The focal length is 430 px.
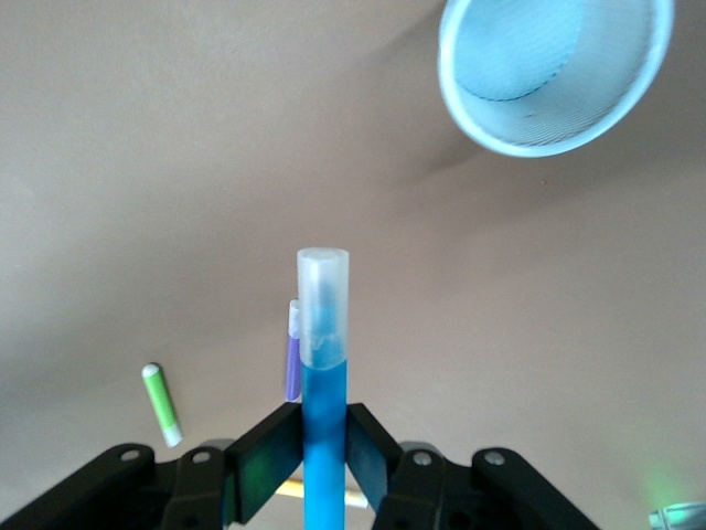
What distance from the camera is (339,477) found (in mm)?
148

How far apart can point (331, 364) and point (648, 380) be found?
392 millimetres

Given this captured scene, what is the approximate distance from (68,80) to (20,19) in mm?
41

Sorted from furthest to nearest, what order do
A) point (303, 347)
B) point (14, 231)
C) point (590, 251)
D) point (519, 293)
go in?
point (14, 231), point (519, 293), point (590, 251), point (303, 347)

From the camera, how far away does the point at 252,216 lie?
0.348 meters

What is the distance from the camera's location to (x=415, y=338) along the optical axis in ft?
1.310

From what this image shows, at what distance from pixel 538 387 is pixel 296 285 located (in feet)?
0.840

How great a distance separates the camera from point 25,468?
618 millimetres

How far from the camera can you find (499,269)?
35.0 centimetres

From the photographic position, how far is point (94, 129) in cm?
32.2

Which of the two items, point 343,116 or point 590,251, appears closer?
point 343,116

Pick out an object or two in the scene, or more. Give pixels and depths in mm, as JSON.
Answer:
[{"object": "blue marker", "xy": [324, 364], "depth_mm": 134}, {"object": "blue cup", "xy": [555, 67], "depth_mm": 260}]

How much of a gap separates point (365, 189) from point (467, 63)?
11.0 centimetres

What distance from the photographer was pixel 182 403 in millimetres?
493

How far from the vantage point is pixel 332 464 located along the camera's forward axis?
0.475ft

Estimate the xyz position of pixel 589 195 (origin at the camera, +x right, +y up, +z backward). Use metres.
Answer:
(0.170, 0.051, -0.308)

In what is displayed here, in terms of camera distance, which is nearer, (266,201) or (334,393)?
(334,393)

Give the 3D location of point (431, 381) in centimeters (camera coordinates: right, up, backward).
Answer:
(7.6, -11.5, -42.8)
